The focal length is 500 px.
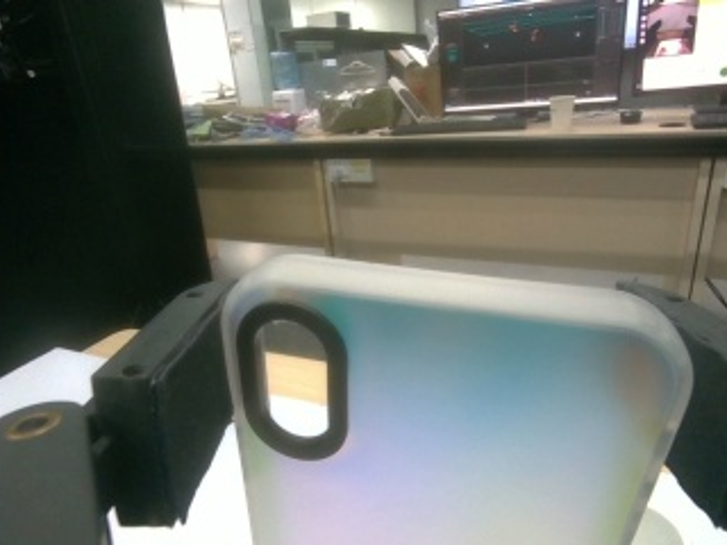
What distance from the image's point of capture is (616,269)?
1.475 meters

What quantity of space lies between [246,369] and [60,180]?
1.560 metres

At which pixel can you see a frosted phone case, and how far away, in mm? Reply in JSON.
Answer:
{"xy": [455, 418], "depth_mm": 78}

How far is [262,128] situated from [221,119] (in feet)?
0.607

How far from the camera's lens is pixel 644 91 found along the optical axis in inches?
61.92

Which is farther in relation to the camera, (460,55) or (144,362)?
(460,55)

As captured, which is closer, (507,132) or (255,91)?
(507,132)

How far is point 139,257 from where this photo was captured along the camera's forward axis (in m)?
1.519

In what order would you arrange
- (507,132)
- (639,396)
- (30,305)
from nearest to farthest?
1. (639,396)
2. (30,305)
3. (507,132)

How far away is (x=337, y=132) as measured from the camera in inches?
67.54

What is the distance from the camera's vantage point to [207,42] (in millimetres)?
3291

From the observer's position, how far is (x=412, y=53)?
1.829m

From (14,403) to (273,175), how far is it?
54.93 inches

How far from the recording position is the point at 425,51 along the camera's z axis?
1.862 m

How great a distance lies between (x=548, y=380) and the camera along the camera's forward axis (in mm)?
72

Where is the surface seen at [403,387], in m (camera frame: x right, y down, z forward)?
(0.006, 0.018, 0.077)

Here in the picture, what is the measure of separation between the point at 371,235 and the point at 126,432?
1.723m

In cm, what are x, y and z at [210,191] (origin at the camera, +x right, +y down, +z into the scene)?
(-61.3, -32.4, 200.0)
